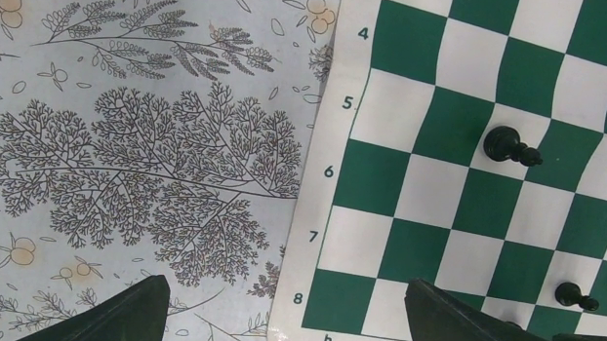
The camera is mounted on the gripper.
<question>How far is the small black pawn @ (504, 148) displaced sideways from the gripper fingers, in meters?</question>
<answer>0.118 meters to the right</answer>
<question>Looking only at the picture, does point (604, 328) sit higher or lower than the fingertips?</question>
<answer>Lower</answer>
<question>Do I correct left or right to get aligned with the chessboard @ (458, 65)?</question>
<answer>Right</answer>
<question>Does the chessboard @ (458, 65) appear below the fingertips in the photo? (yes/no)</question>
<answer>No</answer>
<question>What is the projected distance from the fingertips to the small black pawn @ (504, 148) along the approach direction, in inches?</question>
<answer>About 4.0 inches</answer>
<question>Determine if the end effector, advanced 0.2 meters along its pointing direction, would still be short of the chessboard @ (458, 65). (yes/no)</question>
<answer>No</answer>
